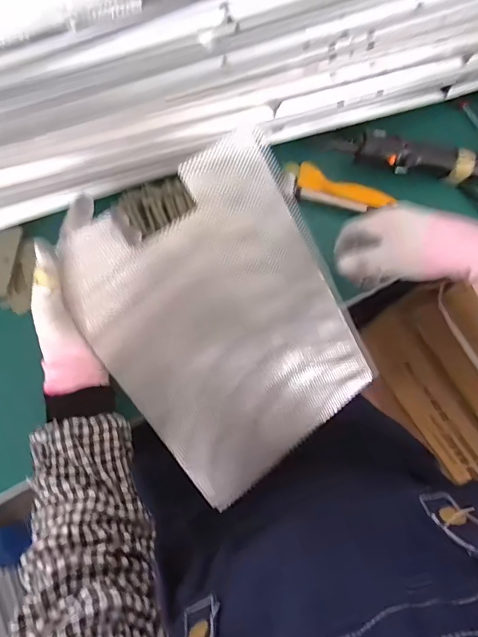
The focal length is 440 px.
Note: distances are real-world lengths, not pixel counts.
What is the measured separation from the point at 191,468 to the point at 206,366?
123mm

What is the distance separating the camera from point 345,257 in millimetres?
455

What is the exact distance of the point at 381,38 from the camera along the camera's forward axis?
1.780 feet

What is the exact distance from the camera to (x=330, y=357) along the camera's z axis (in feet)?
1.744

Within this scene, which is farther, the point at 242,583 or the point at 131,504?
the point at 131,504

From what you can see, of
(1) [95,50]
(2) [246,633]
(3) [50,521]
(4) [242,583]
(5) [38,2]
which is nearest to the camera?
(2) [246,633]

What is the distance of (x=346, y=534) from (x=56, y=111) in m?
0.547

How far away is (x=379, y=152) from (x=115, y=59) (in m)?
0.325

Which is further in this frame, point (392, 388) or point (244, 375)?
point (392, 388)

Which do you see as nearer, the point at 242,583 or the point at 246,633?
the point at 246,633

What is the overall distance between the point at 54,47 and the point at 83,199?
0.189 meters

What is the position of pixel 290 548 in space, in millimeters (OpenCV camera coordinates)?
(53, 243, 471)

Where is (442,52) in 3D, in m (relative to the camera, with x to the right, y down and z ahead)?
(0.249, -0.328, 0.544)

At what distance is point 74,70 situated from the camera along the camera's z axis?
0.463 meters

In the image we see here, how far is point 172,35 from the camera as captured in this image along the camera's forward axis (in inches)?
19.48

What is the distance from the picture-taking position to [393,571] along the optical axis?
1.444ft

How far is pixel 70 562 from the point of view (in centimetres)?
33.7

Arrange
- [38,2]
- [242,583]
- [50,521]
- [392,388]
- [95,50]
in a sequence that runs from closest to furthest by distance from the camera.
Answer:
[242,583]
[50,521]
[38,2]
[95,50]
[392,388]

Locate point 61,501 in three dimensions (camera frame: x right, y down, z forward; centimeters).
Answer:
(-15.5, 15.8, 37.3)

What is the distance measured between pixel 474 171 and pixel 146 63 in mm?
425

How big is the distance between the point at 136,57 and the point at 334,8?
0.828 feet

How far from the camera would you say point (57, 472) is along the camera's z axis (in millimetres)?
382

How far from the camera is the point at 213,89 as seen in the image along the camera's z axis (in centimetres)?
49.7
